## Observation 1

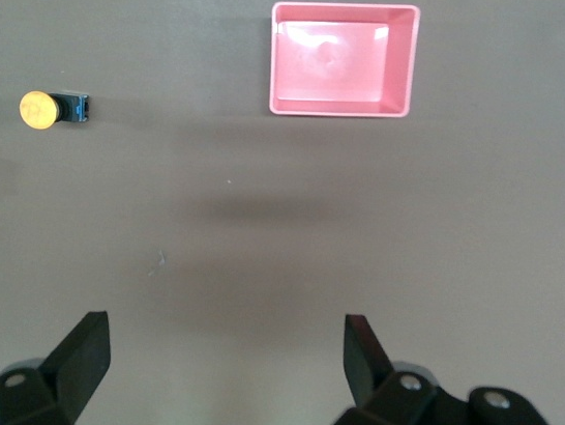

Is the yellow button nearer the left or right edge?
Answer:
Left.
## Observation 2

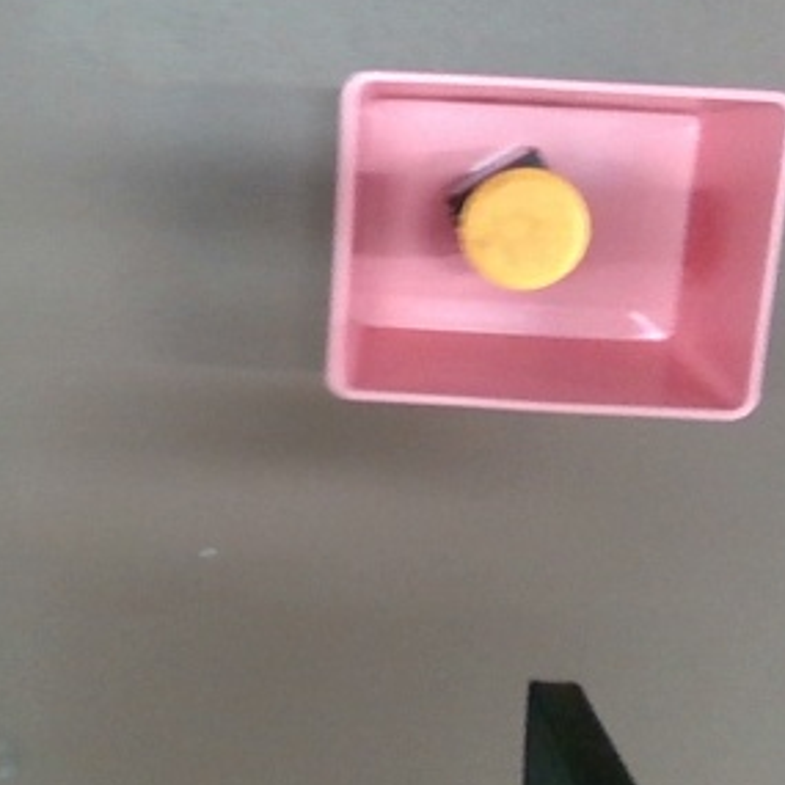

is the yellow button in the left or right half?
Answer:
Right.
